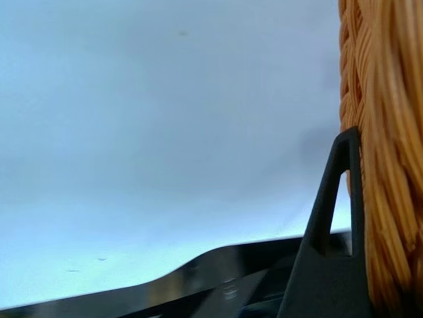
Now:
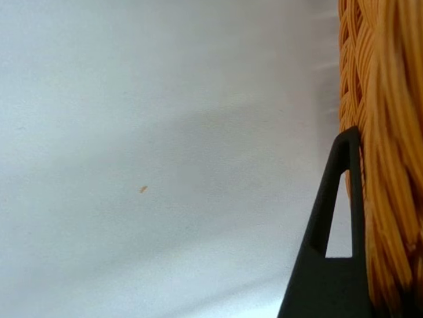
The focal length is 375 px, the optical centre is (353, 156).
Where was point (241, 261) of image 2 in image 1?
[216, 133]
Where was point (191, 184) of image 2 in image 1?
[212, 47]
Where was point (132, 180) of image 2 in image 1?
[179, 24]
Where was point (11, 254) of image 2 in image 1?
[74, 40]
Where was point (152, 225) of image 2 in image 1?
[174, 67]
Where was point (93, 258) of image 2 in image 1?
[122, 73]
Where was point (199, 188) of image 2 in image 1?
[216, 53]
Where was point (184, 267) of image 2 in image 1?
[177, 117]
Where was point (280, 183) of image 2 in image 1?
[266, 77]
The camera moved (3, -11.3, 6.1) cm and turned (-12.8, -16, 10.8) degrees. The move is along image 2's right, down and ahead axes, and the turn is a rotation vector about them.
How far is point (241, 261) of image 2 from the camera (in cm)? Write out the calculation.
In image 1: (216, 133)
Lens distortion: small
Without the rotation = (216, 133) rotated by (12.8, 16, -10.8) degrees = (314, 66)
Disparity in y = 66 - 261 = -195 px
Pixels from centre = 66 - 156 = -90 px
Depth = (focal length * move down - pixels from centre * move ahead) / disparity = (375 * (-11.3) - (-90) * 6.1) / (-195) = (-4237.5 - (-549)) / (-195) = -3688.5 / (-195) = 18.9 cm
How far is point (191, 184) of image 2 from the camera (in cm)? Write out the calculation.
In image 1: (212, 47)
Lens distortion: small
Without the rotation = (212, 47) rotated by (12.8, 16, -10.8) degrees = (290, -20)
Disparity in y = -20 - 184 = -204 px
Pixels from centre = -20 - 156 = -176 px
Depth = (focal length * move down - pixels from centre * move ahead) / disparity = (375 * (-11.3) - (-176) * 6.1) / (-204) = (-4237.5 - (-1073.6)) / (-204) = -3163.9 / (-204) = 15.5 cm
